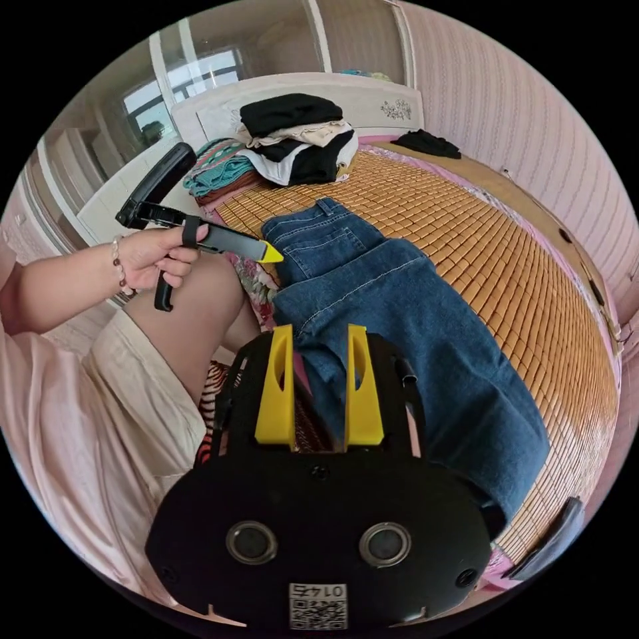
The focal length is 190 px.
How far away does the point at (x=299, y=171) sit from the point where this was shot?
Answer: Approx. 49.5 centimetres.
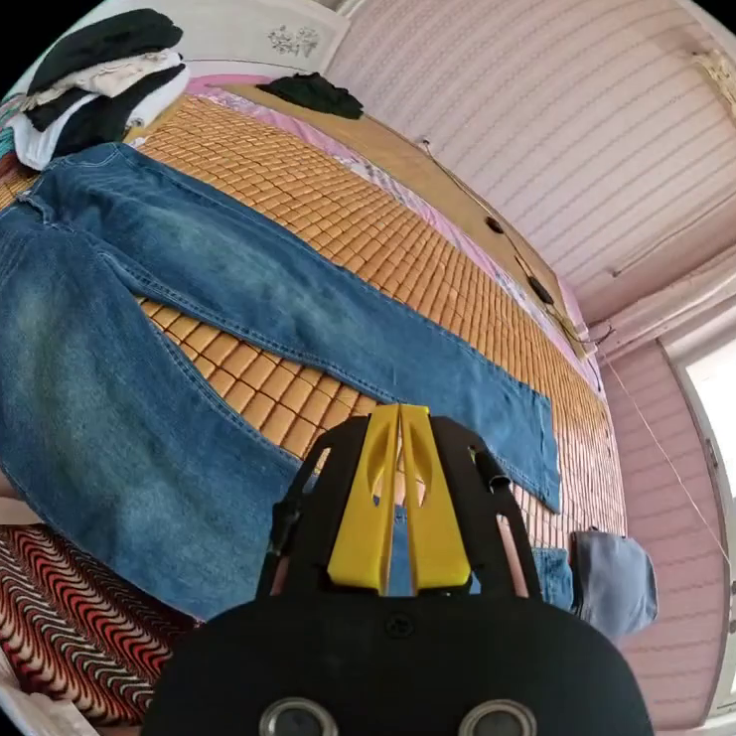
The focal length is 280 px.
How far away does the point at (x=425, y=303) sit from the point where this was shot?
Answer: Approx. 54.4 centimetres.
